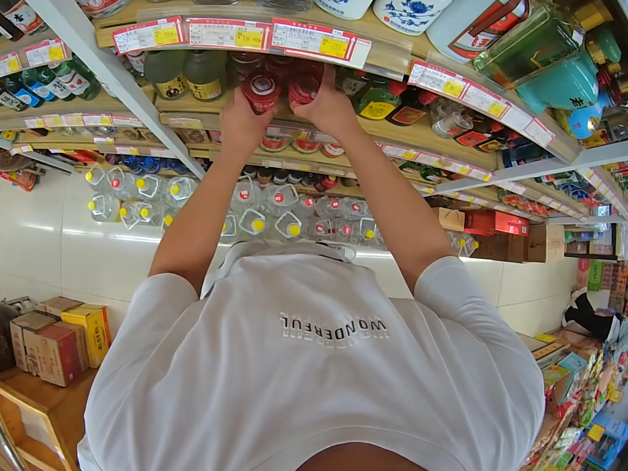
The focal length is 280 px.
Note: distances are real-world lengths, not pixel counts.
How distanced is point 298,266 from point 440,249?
0.213 meters

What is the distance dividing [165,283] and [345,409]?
27.6 cm

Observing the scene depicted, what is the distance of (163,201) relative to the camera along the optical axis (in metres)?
1.212

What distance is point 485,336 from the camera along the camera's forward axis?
0.765ft

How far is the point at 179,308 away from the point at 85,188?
5.593 ft

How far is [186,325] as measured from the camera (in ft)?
0.840

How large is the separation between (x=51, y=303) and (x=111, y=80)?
1.601 meters

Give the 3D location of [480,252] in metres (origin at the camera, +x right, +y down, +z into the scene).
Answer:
(1.246, 0.130, 1.795)

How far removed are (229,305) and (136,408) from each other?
145mm

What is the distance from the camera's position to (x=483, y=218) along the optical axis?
132.8cm

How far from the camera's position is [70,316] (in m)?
1.064

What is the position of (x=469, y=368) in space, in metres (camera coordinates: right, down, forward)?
(0.143, 0.116, 0.198)

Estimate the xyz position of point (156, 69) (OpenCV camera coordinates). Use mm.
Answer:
(-270, -300, 369)

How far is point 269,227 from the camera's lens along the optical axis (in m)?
1.396

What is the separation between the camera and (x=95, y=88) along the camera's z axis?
16.63 inches

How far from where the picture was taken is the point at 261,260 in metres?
0.417

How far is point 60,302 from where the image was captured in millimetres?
1095

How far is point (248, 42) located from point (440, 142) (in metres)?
0.529
